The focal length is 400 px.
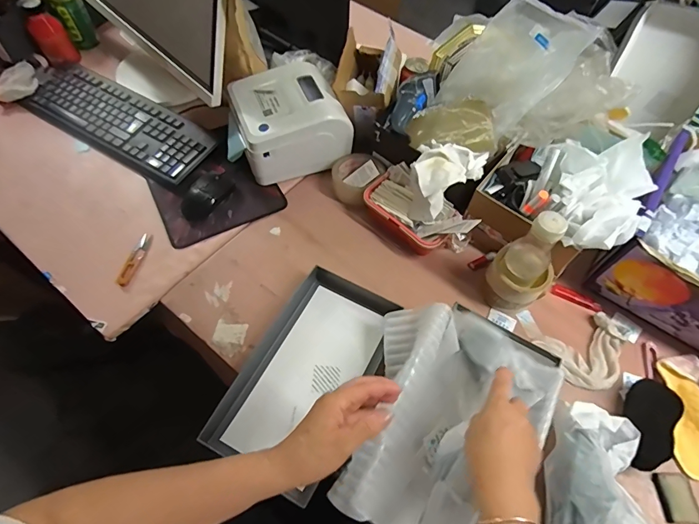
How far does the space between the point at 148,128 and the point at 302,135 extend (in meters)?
0.336

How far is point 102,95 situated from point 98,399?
999 mm

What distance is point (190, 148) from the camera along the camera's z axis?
0.780 m

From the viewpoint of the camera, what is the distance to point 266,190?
76.0 cm

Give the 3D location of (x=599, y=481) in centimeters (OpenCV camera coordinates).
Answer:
(29.2, 25.6, 46.4)

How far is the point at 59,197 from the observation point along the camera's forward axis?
0.740 metres

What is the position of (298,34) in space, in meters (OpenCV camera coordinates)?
(-0.108, -0.481, 0.837)

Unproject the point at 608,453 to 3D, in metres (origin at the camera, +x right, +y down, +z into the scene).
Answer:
(0.332, 0.246, 0.509)

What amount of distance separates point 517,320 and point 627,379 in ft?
0.573

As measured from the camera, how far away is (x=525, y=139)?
27.50 inches

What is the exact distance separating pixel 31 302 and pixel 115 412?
0.443m

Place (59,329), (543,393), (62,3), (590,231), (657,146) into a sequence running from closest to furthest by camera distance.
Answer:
1. (543,393)
2. (590,231)
3. (657,146)
4. (62,3)
5. (59,329)

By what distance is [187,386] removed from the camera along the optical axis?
55.05 inches

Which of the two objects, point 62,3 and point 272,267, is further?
point 62,3

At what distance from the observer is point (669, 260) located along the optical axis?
549 mm

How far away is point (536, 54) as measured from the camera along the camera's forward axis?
2.047 ft

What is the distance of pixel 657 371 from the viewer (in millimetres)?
602

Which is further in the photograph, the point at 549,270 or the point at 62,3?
the point at 62,3

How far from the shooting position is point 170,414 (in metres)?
1.381

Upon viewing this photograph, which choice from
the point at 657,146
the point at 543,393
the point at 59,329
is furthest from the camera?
the point at 59,329

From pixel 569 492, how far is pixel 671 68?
0.724m

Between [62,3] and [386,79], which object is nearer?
[386,79]

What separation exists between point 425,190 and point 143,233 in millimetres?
494
